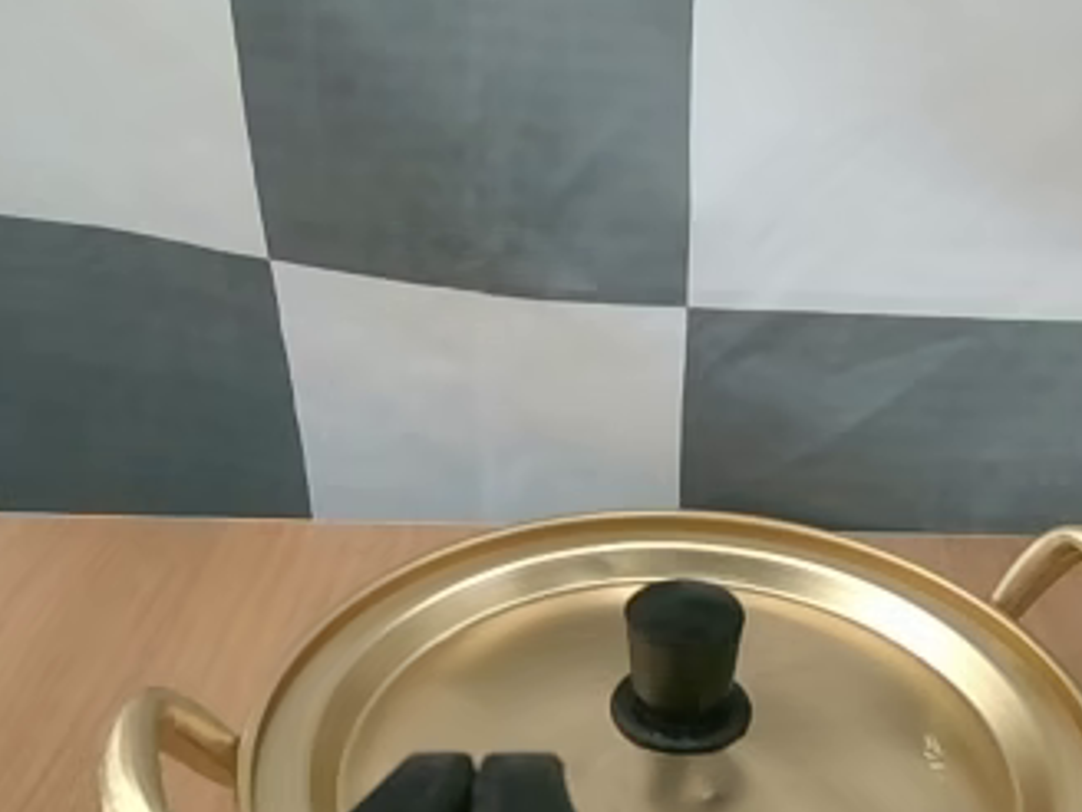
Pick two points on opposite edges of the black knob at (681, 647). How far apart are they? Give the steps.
Real span ≈ 3.3 cm
Opposite edges: (681, 582), (681, 754)
Span in pixels = 754 − 582 = 172 px
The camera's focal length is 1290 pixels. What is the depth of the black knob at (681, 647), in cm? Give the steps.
Depth = focal length × real span ÷ span in pixels = 1290 × 3.3 ÷ 172 = 24.8 cm
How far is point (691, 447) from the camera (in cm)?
46.8
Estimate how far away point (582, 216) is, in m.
0.444
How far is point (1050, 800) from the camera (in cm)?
24.5
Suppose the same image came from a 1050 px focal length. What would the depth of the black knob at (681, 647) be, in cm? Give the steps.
Depth = focal length × real span ÷ span in pixels = 1050 × 3.3 ÷ 172 = 20.1 cm
